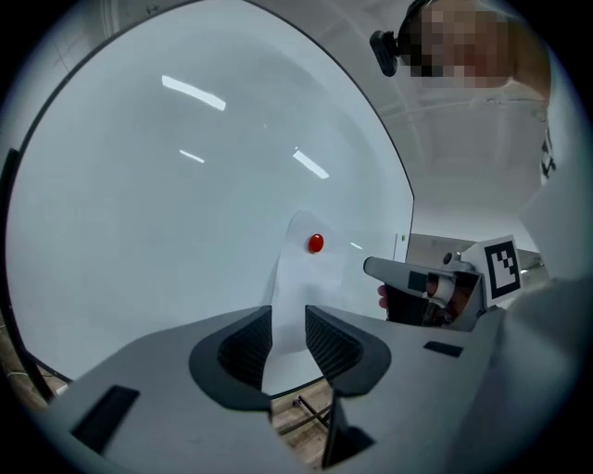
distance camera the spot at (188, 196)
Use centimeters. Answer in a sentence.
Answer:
By my estimate, the spot at (188, 196) is 11.6 centimeters from the camera.
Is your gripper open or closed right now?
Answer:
My gripper is open, with a gap between its two dark jaws.
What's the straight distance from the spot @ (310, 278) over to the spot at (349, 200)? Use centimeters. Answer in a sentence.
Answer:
The estimated distance from the spot at (349, 200) to the spot @ (310, 278) is 17.1 centimeters.
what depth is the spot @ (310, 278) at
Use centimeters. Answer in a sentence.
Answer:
The camera sees the spot @ (310, 278) at a depth of 22.1 centimeters.
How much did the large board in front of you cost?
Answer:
I can't tell what the board cost from this photo.
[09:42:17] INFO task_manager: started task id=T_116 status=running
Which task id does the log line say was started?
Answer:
The log line says task T_116 was started.
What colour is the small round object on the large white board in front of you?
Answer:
Red
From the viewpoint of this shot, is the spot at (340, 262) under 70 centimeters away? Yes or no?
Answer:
yes
